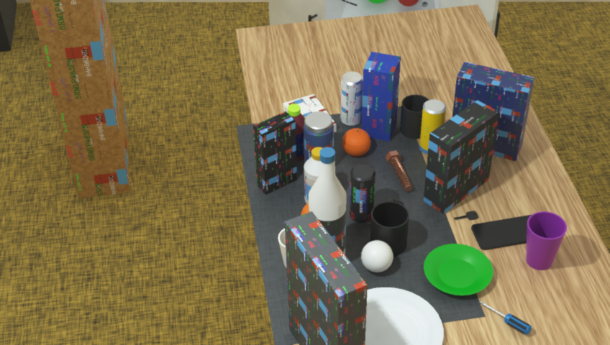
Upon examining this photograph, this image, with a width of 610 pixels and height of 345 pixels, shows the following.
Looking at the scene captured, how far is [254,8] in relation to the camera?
4.367 meters

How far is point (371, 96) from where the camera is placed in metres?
2.241

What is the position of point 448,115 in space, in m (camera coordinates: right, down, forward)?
(0.359, -0.143, 2.388)

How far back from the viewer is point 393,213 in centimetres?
205.7

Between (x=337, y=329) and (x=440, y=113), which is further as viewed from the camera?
(x=440, y=113)

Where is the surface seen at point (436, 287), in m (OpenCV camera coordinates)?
(0.269, 0.235, 1.952)

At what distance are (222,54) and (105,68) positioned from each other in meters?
1.065

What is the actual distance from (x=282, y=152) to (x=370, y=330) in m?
0.470

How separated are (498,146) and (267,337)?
1.101 metres

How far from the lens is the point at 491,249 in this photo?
2050 mm

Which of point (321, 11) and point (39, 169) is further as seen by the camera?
point (39, 169)

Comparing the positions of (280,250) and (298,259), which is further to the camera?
(280,250)

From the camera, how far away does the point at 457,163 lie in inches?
80.75

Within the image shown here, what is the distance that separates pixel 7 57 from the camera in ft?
13.495

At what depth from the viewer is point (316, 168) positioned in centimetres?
208.2

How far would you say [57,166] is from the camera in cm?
359.2

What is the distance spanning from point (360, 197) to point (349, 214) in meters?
0.081

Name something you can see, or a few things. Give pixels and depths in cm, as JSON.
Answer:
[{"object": "box", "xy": [275, 152], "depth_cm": 212.3}]
